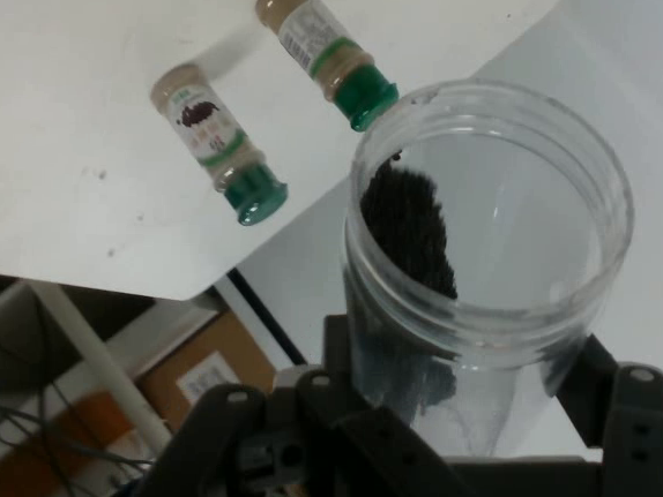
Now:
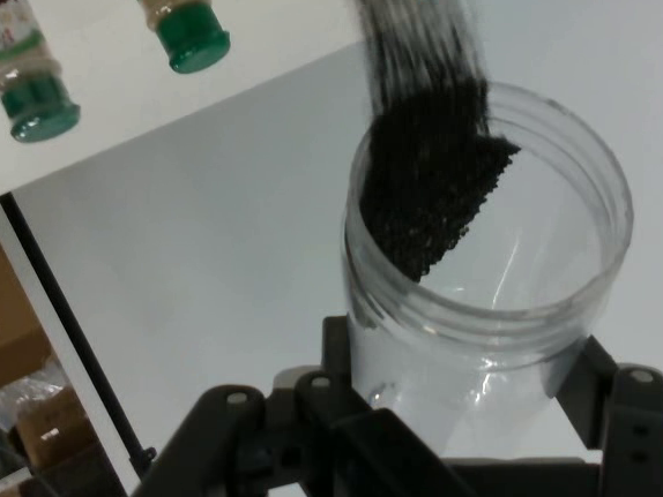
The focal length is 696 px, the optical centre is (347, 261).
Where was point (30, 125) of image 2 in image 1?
[252, 210]
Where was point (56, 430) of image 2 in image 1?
hidden
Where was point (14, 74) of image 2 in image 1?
[230, 171]
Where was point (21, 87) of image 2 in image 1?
[238, 180]
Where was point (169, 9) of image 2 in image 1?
[341, 80]
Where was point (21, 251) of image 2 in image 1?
[253, 316]
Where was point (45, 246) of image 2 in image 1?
[271, 306]
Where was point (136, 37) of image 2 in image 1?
[313, 107]
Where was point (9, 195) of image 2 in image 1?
[235, 269]
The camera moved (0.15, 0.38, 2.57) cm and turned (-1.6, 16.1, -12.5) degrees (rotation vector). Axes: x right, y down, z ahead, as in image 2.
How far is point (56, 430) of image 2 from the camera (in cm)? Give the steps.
In image 1: hidden, so can't triangulate
Estimated depth ≈ 155.5 cm
